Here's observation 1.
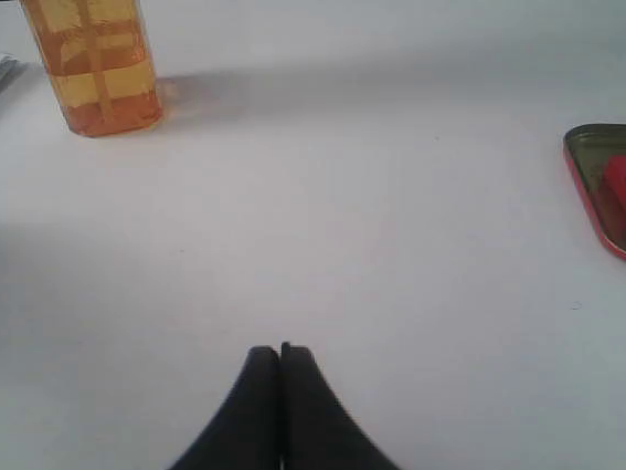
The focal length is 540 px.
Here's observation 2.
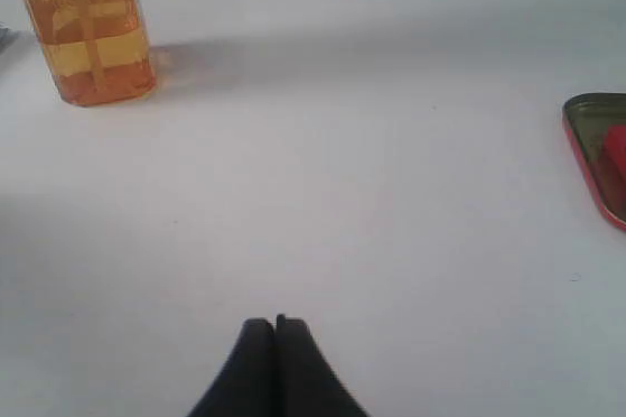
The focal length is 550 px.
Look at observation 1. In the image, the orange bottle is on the left.
